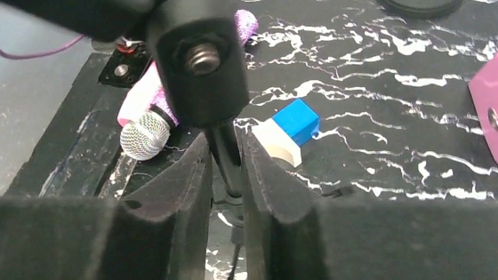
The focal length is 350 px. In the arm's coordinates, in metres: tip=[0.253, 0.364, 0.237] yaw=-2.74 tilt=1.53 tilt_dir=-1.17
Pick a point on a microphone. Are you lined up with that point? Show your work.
Microphone: at (144, 135)
Where the gripper would land if lowered straight down: (274, 260)
Error right in the picture ≈ -0.128 m
Error up in the picture ≈ 0.123 m
Picture right, in the arm's axes = (cos(yaw), sin(yaw)) = (cos(-2.74), sin(-2.74)) = (-0.920, -0.391)
Picture up, in the arm's axes = (-sin(yaw), cos(yaw)) = (0.391, -0.920)
Move = error right * picture right + error up * picture up = -0.128 * (-0.920, -0.391) + 0.123 * (0.391, -0.920) = (0.166, -0.063) m
Goal = tip + move = (0.253, 0.364) + (0.166, -0.063) = (0.419, 0.301) m
Distance to move = sqrt(0.166^2 + (-0.063)^2) = 0.178 m
Lined up (within 0.02 m)? 0.178 >= 0.02, so no
